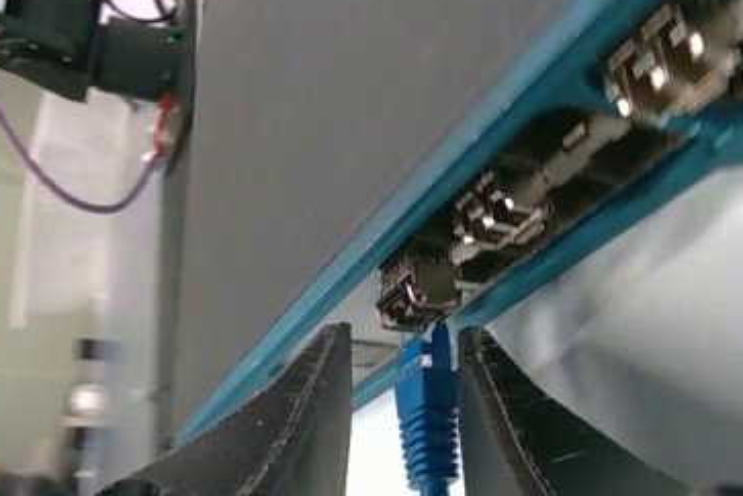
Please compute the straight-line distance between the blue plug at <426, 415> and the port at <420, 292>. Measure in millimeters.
Approximately 25 mm.

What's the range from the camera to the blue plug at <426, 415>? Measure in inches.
Approximately 6 in.

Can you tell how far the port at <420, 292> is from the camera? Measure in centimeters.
Approximately 14 cm.

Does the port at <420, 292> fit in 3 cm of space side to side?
Yes.

